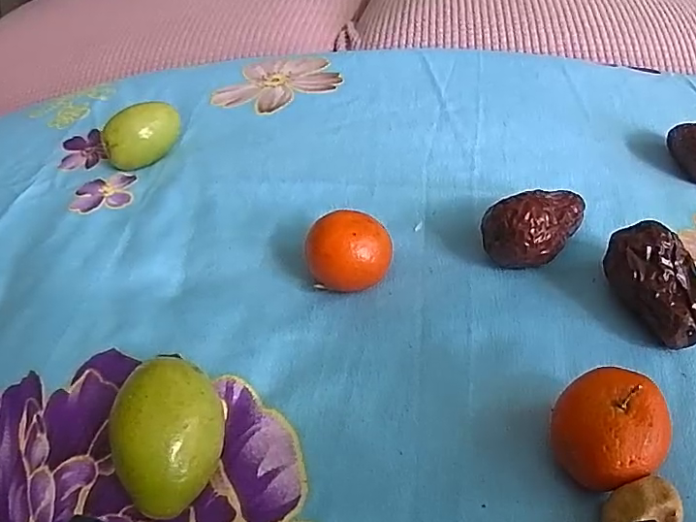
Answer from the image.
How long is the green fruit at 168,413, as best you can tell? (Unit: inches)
2.1in
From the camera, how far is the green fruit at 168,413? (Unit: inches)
6.9in
